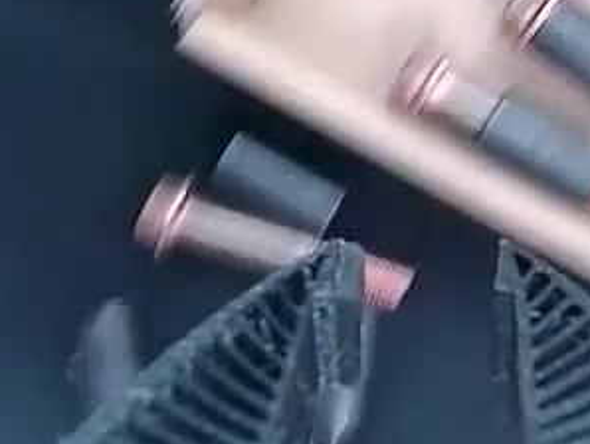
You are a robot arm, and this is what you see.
Are the camera and the point at (353, 435) more than 57 cm apart?
No.
The point at (44, 328) is how far from the camera? Use a full sentence.
From where the picture was taken, the point at (44, 328) is about 28.9 cm away.
I'd like to know which is nearer the camera: the point at (250, 44) or the point at (264, 108). Use a full sentence.
Between the point at (250, 44) and the point at (264, 108), the lens is nearest to the point at (250, 44).
Measured from the camera, is the point at (509, 42) farther than the point at (244, 443)?
Yes.
How far off is the point at (78, 34) from whoever took this picture? Use a full sentence.
The point at (78, 34) lies at roughly 27.8 cm from the camera.
From the point at (78, 34), how far is the point at (509, 42)? Use a full sentence.
Measured in 3D, the distance from the point at (78, 34) to the point at (509, 42) is 13.0 cm.
What is the true 3D distance from the point at (353, 435) to the point at (264, 108)? Use a full sentence.
In the real scene, the point at (353, 435) and the point at (264, 108) are separated by 10.1 cm, point to point.
Let me check the distance from the point at (250, 44) to the point at (44, 328). Use a full sentence.
The actual distance between the point at (250, 44) and the point at (44, 328) is close to 11.7 cm.
